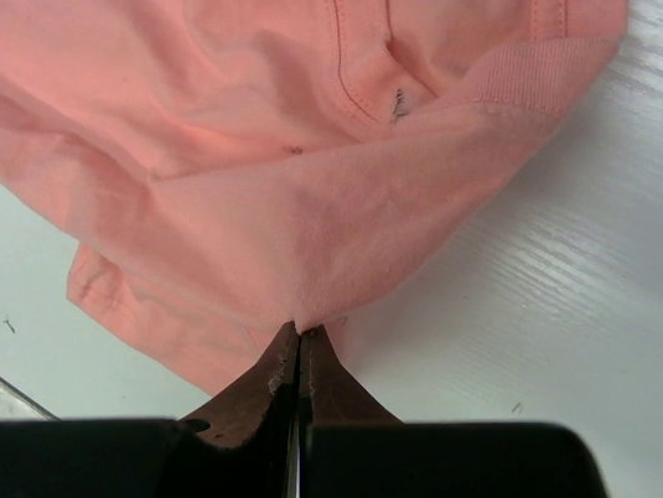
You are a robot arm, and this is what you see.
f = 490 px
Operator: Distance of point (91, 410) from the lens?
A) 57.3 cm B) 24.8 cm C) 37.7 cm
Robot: C
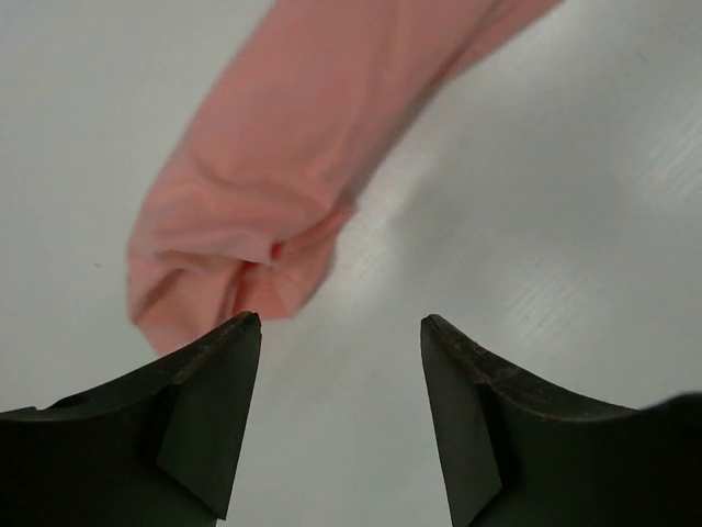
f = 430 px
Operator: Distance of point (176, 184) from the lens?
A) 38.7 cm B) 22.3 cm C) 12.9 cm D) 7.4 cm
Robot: B
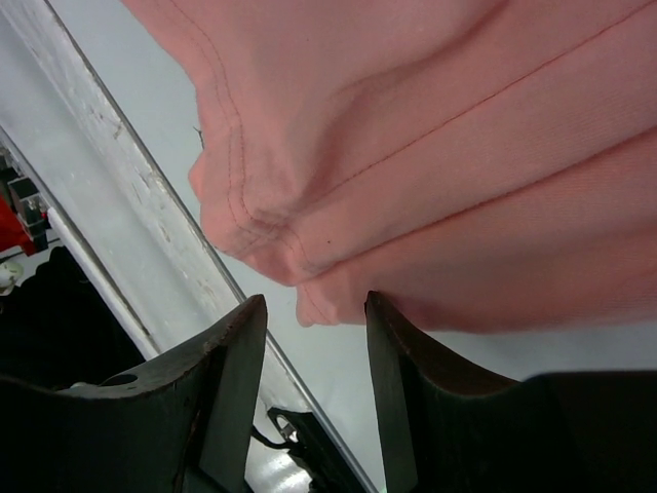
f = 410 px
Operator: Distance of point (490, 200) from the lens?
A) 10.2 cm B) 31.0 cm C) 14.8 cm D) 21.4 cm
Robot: A
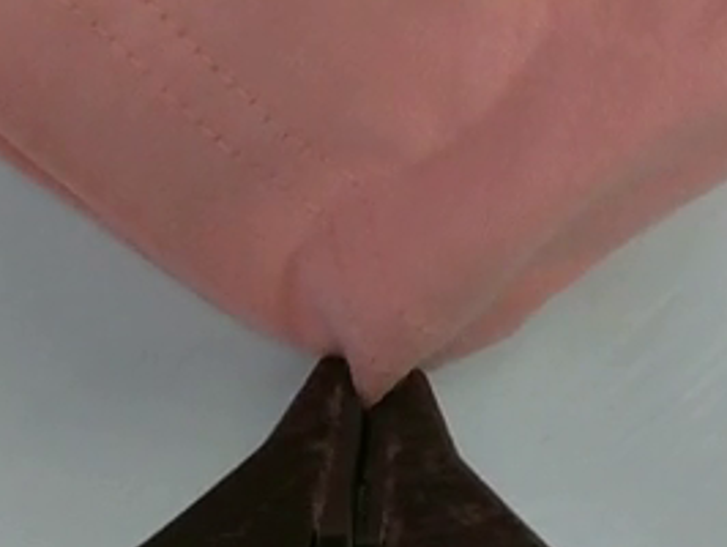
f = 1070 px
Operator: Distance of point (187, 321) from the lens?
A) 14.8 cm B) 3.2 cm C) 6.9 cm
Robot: A
